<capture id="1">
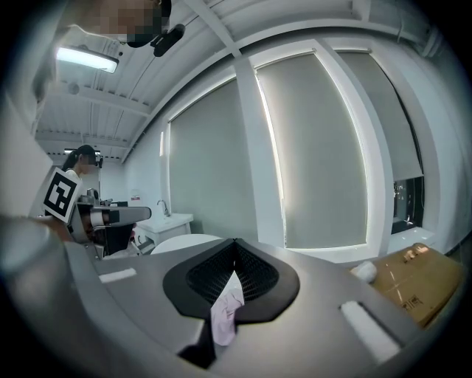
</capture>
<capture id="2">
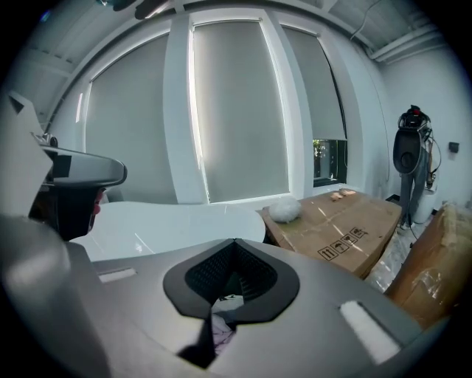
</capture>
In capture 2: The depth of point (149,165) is 3 ft.
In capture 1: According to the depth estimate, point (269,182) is 3 ft from the camera.
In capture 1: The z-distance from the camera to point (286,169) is 3 ft.
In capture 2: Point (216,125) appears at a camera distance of 3 ft.
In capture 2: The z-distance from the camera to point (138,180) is 3 ft.
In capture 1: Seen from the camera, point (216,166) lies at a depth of 4 ft.
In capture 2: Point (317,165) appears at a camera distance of 4 ft.
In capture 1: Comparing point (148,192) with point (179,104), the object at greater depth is point (148,192).
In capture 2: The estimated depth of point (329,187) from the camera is 3 ft.
